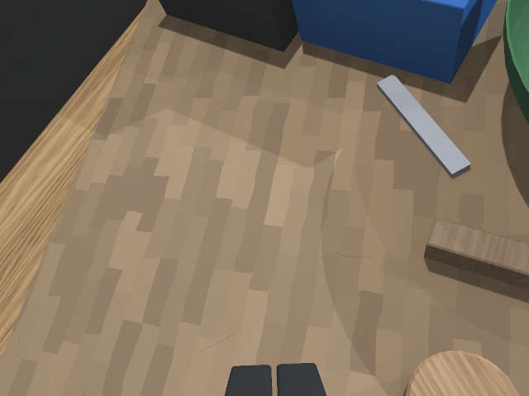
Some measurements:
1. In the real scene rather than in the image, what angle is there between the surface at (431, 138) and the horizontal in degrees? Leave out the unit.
0
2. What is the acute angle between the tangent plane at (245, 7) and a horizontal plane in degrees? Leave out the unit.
90
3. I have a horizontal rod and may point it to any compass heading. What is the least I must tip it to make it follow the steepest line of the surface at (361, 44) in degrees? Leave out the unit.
90
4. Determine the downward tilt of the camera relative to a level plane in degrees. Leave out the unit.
61
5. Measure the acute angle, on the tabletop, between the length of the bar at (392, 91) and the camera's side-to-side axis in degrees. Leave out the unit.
65
